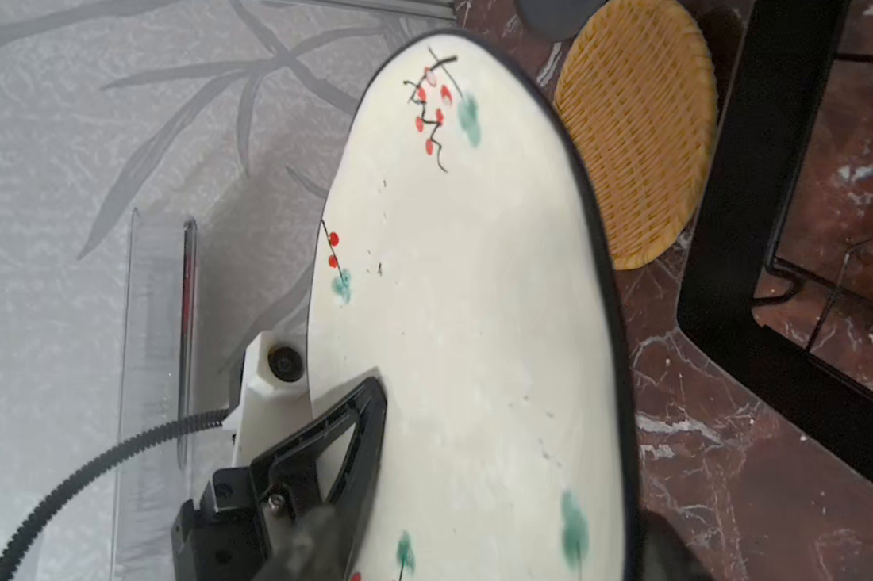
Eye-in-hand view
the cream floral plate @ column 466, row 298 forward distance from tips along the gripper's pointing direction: 2.9 inches
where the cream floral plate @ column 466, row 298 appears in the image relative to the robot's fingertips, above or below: above
